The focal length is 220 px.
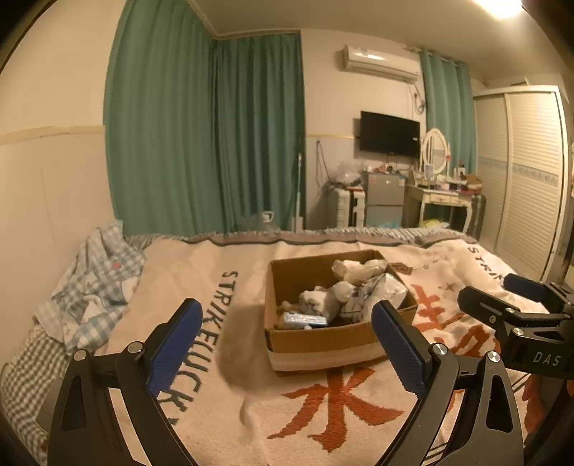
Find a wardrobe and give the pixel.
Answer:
[530,179]

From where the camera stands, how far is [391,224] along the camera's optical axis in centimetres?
176.1

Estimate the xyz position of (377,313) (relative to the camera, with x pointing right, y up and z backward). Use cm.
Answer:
(5.0, -3.8, -10.6)

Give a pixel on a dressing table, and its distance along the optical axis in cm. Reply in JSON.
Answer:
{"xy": [445, 200], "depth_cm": 177.5}

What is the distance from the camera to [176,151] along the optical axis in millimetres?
1287

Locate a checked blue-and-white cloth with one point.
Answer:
(89, 290)

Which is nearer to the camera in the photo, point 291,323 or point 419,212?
point 291,323

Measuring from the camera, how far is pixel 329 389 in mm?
265

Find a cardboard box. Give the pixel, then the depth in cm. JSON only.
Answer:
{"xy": [323, 340], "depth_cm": 25.5}

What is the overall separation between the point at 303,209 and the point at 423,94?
2.050 metres

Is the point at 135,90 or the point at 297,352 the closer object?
the point at 297,352

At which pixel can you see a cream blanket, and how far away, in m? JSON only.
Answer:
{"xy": [229, 272], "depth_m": 0.553}

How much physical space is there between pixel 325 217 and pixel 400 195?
0.818 metres

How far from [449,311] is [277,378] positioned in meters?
0.387

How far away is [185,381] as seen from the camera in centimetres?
22.9

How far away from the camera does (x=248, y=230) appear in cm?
213.6

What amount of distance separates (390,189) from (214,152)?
68.76 inches

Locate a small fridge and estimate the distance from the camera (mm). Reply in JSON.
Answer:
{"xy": [382, 197], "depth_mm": 1859}

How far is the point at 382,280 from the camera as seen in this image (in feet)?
0.986

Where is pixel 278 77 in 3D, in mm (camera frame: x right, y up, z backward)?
(-61, 1711, -1855)

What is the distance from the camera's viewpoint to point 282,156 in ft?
7.134

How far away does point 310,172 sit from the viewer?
85.97 inches

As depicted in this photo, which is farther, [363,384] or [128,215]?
[128,215]
